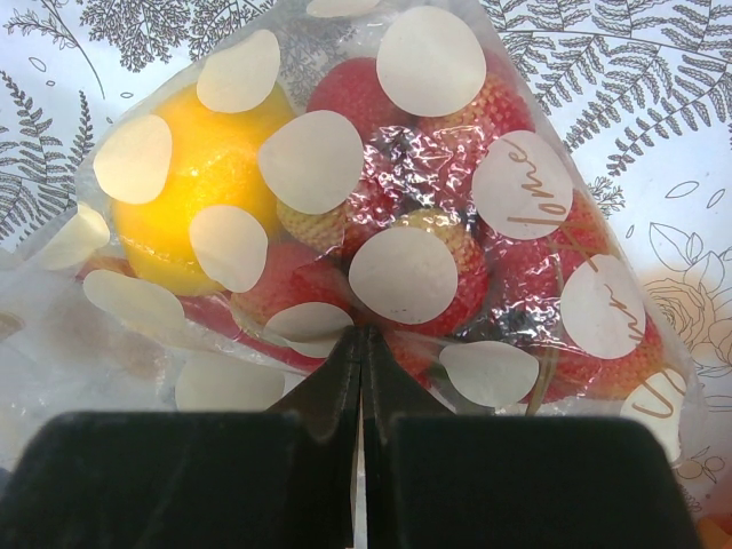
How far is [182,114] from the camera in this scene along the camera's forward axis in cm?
13.4

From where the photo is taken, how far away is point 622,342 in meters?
0.128

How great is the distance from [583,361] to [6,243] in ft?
0.893

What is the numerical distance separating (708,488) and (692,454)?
0.021 m

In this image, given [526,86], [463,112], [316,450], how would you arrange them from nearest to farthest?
[316,450] < [463,112] < [526,86]

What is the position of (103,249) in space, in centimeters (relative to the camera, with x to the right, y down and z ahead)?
(-8.6, -1.0, 14.5)

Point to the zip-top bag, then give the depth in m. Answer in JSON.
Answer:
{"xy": [378, 229], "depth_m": 0.123}

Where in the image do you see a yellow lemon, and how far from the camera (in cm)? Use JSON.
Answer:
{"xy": [184, 195], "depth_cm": 13.1}

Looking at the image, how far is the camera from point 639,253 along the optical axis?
18.8 centimetres

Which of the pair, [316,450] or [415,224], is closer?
[316,450]

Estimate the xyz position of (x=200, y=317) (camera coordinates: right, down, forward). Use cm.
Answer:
(-5.4, 1.2, 14.5)

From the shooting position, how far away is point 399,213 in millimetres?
122

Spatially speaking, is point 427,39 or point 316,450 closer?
point 316,450

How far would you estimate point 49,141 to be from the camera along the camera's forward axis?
210 mm

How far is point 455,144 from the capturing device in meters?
0.120

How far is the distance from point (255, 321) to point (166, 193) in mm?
46

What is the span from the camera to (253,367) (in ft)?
0.510

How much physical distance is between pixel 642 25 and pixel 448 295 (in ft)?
0.440

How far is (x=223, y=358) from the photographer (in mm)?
155
